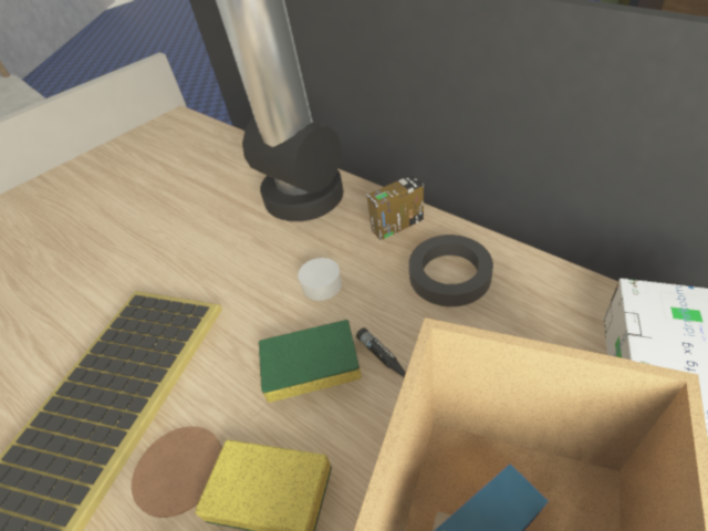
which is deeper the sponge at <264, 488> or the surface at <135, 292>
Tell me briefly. I think the surface at <135, 292>.
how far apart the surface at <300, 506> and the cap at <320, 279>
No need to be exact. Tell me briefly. Around 28 cm, point to point.
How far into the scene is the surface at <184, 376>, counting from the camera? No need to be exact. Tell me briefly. It's roughly 57 cm from the lens.
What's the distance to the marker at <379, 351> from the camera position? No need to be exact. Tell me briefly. Somewhere near 54 cm.
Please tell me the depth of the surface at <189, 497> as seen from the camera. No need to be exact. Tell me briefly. That's 47 cm.
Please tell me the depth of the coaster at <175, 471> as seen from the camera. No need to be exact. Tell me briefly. I'd estimate 49 cm.
